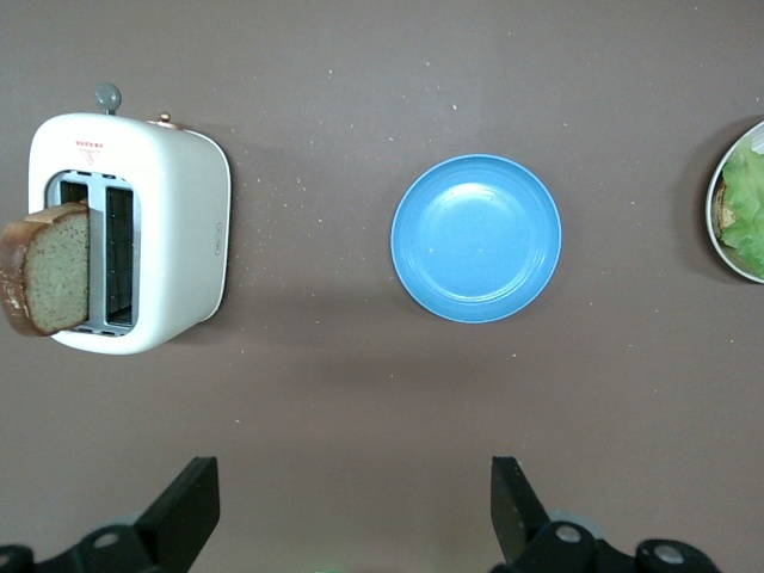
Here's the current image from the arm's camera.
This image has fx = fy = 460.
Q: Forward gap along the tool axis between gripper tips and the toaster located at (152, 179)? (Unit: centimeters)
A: 25.5 cm
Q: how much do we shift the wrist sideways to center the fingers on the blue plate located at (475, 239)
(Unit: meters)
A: right: 0.118 m
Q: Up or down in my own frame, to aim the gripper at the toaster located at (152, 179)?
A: up
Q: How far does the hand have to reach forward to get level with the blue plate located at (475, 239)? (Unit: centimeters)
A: 40.3 cm
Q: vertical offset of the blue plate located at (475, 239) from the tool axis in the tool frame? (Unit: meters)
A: up: 0.091 m
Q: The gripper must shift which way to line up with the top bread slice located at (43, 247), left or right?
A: left
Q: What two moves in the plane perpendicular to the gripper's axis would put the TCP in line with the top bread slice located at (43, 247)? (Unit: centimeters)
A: left: 26.5 cm and up: 7.9 cm
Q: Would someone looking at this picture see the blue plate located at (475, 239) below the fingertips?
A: no
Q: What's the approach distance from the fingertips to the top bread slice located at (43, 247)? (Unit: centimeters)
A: 21.1 cm
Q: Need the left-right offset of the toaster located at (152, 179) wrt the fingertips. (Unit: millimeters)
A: left: 197 mm
